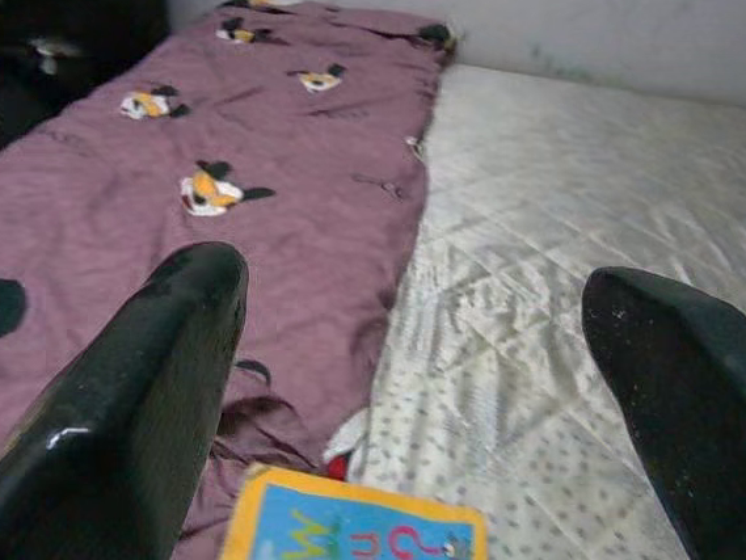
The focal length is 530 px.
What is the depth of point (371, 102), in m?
1.033
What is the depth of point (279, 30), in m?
1.266
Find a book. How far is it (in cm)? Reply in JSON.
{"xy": [293, 514], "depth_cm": 38.8}
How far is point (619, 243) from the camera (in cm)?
78.3
